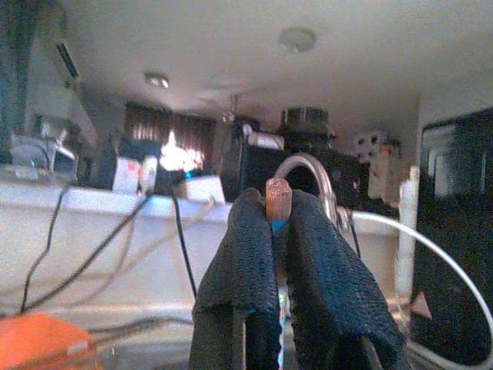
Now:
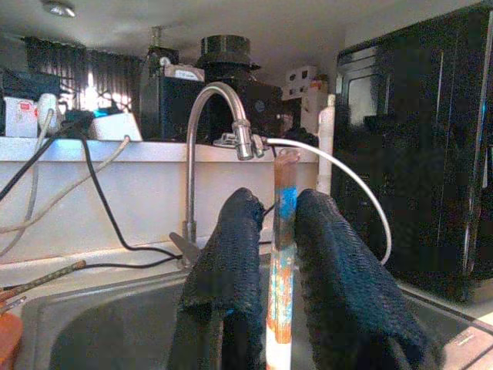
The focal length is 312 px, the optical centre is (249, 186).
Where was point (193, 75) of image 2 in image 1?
[274, 142]
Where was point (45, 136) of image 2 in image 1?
[145, 194]
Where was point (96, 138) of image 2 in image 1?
[185, 196]
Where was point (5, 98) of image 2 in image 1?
[117, 157]
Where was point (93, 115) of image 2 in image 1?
[184, 175]
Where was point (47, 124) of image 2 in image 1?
[148, 183]
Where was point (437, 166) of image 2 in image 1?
out of view
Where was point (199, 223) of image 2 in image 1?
hidden
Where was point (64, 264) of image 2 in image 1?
[142, 313]
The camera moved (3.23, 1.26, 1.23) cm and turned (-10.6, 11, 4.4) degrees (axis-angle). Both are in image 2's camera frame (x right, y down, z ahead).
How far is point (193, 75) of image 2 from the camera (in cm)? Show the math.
In image 1: (274, 142)
Lens distortion: small
Corrected for the turn = (274, 142) rotated by (10.6, -11, -4.4) degrees = (208, 81)
Disparity in x = 208 - 193 = 15 px
Pixels from centre = 208 - 249 = -41 px
Depth = (focal length * move right - pixels from centre * move ahead) / disparity = (312 * 3.23 - (-41) * 1.23) / 15 = (1007.76 - (-50.43)) / 15 = 1058.19 / 15 = 70.5 cm
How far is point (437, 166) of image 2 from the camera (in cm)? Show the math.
In image 1: out of view, so can't triangulate
Estimated depth ~ 49.2 cm
